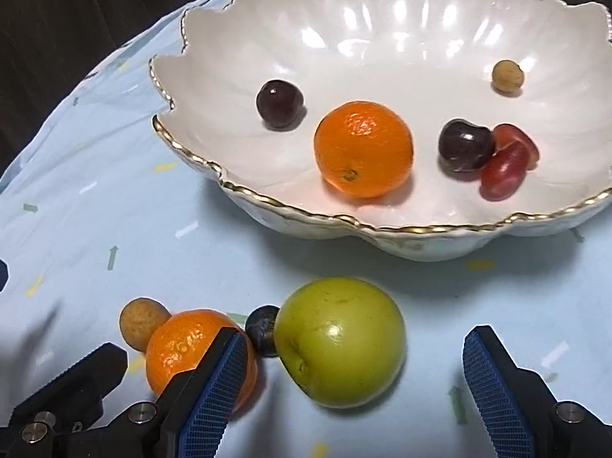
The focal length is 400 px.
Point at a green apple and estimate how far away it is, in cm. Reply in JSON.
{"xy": [339, 332], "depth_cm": 12.7}
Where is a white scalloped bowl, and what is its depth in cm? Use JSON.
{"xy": [411, 34], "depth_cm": 28.8}
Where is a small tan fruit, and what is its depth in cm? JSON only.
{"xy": [141, 318], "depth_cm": 15.1}
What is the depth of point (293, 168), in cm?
21.6
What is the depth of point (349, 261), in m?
0.188
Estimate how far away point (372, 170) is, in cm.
17.6
